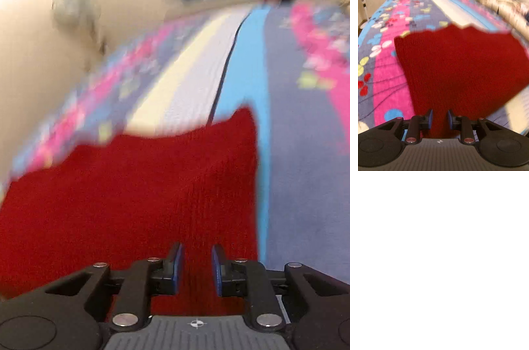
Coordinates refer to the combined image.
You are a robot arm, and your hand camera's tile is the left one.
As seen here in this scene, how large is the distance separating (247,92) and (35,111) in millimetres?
1593

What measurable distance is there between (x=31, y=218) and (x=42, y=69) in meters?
1.661

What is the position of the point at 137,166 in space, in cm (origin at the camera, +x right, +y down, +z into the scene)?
(-5.3, -1.2, 34.5)

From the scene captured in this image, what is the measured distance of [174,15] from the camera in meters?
1.734

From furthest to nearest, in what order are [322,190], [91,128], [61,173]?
[91,128], [61,173], [322,190]

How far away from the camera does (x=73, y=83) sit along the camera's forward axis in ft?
6.056

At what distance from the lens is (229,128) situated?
12.77 inches

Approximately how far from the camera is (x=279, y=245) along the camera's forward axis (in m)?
0.212

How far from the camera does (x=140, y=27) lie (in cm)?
183.4

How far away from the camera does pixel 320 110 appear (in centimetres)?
33.2

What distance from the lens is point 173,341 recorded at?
0.156 ft

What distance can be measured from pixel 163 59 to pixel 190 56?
117mm

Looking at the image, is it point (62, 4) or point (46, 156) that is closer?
point (46, 156)

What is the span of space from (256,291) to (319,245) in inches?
6.72

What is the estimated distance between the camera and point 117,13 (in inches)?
68.29

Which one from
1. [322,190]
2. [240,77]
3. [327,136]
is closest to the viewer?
[322,190]

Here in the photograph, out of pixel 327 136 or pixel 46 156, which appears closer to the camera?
pixel 327 136

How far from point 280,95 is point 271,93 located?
0.020 metres

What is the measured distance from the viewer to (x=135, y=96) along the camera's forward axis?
60.5 cm

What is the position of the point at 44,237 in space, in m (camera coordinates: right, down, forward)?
(-0.179, 0.081, 0.290)

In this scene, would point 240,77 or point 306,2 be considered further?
point 306,2

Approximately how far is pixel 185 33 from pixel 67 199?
0.974m

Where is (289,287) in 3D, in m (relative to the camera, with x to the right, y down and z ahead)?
(0.041, 0.041, 0.075)
